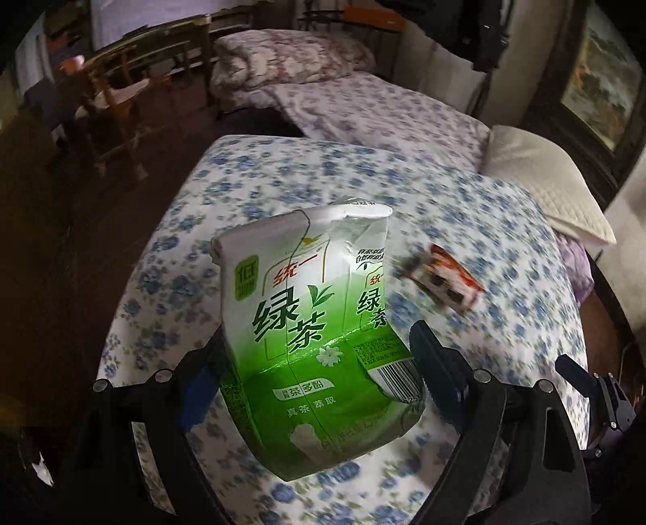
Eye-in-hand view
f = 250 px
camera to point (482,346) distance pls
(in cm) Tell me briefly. The z-distance from the camera to point (482,346) is 15.9 cm.
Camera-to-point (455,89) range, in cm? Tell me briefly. Point (455,89) has a depth from the camera of 102.0 cm.
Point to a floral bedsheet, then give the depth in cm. (464,202), 25.3 cm
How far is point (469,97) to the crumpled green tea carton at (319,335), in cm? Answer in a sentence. In the real scene, point (469,97) and the crumpled green tea carton at (319,335) are separated by 134.2 cm, point to point.
